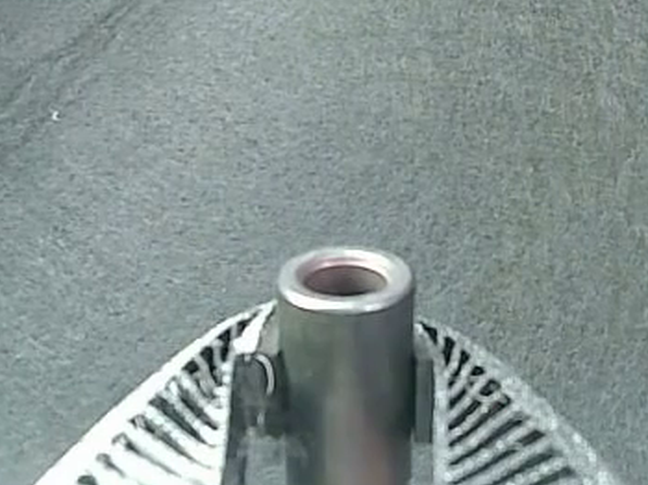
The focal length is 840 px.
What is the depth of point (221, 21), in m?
0.259
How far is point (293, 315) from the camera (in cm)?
12.1
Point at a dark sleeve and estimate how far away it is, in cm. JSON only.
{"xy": [343, 398], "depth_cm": 12.2}
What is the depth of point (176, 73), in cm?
25.0
